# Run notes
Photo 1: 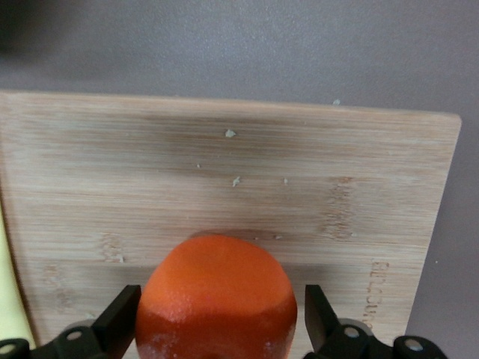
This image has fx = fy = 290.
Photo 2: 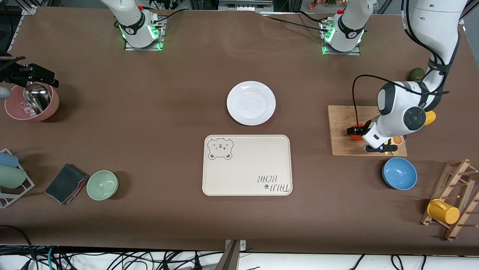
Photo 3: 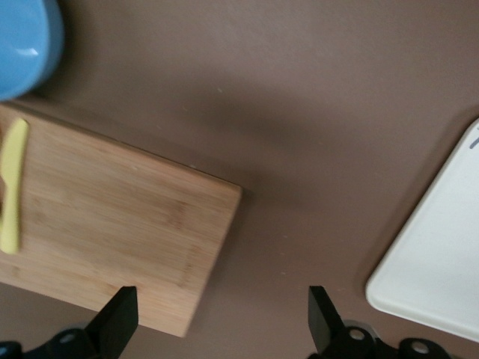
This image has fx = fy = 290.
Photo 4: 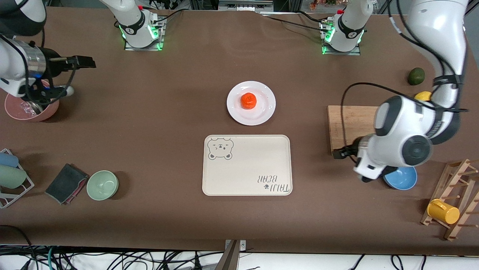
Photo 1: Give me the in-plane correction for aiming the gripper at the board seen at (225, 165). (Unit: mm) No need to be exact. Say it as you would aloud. two millimetres right and seventy-two millimetres up
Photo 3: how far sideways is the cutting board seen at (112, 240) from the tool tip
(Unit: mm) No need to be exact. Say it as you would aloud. one hundred forty-four millimetres left
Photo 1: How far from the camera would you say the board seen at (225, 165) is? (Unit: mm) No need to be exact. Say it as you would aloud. one hundred forty-seven millimetres
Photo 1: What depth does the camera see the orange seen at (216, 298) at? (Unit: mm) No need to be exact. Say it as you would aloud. one hundred fifteen millimetres
